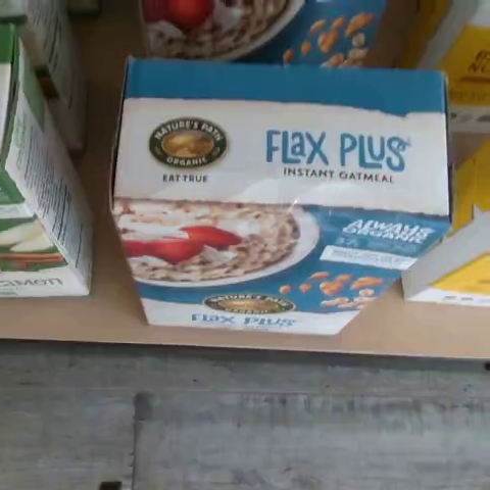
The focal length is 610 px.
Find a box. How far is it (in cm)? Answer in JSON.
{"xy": [280, 191], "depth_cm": 22.3}
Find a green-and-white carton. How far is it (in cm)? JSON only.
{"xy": [42, 20], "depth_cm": 34.7}
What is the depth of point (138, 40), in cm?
49.4
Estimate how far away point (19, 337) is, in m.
0.423
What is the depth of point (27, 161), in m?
0.263
